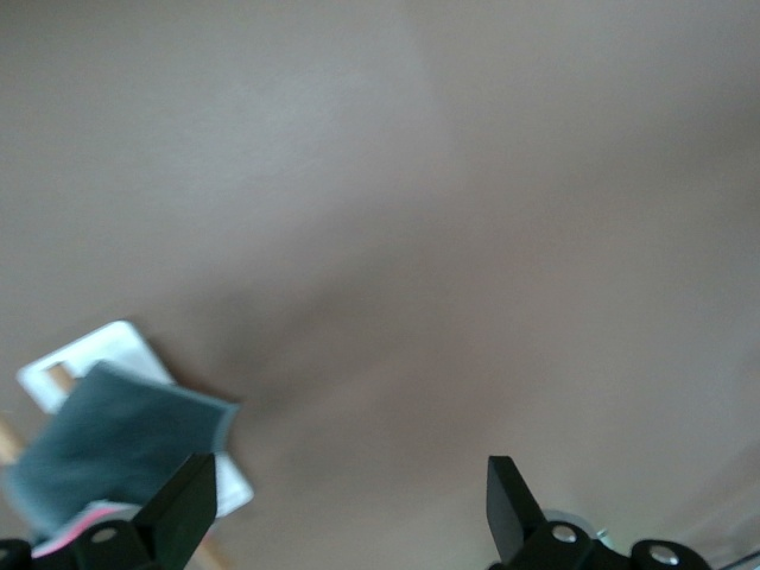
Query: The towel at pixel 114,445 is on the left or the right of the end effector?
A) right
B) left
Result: B) left
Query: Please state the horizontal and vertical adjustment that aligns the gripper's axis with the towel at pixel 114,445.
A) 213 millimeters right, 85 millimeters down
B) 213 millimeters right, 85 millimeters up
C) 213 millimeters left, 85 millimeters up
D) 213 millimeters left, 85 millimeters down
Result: D) 213 millimeters left, 85 millimeters down
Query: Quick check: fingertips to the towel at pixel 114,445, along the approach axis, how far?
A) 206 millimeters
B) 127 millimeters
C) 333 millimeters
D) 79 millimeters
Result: A) 206 millimeters
